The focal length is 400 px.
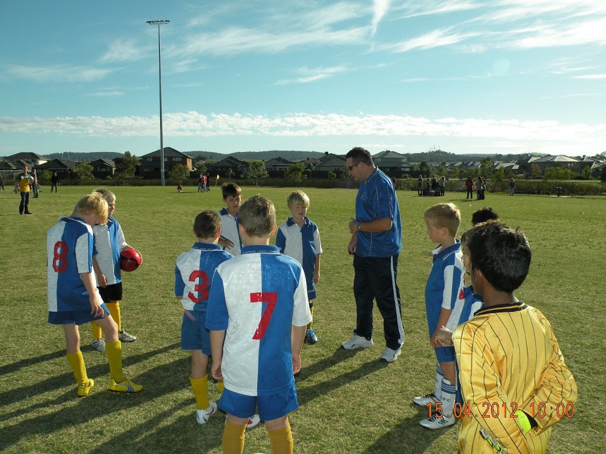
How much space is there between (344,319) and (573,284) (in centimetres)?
528

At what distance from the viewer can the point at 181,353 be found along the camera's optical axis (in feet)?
16.9

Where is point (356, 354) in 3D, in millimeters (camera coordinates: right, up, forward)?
(686, -1619, 5130)

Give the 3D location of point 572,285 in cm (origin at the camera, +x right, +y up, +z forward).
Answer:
(543, -119, 809)

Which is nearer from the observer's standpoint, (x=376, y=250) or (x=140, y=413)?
(x=140, y=413)

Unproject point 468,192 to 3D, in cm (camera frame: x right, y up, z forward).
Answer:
(1475, 309, 3585)

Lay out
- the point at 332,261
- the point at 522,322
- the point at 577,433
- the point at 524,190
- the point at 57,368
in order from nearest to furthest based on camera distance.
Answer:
1. the point at 522,322
2. the point at 577,433
3. the point at 57,368
4. the point at 332,261
5. the point at 524,190

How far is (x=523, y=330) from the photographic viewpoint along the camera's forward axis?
6.12 feet

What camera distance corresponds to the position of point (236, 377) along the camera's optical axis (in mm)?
2556

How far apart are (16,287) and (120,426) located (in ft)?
18.8

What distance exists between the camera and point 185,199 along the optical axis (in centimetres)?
3100

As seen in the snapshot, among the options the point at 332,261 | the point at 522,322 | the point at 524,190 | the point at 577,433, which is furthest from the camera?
the point at 524,190

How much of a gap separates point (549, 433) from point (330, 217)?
1797cm

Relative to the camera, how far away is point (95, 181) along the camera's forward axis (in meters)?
61.2

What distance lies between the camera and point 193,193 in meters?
38.7

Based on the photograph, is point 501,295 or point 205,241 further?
point 205,241

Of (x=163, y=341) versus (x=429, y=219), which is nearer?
(x=429, y=219)

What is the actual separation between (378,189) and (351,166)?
0.45 metres

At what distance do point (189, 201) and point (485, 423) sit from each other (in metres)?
28.3

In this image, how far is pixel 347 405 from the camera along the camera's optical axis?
3.99 meters

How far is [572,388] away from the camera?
1863 mm

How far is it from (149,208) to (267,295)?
73.1 ft

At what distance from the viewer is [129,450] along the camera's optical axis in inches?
131
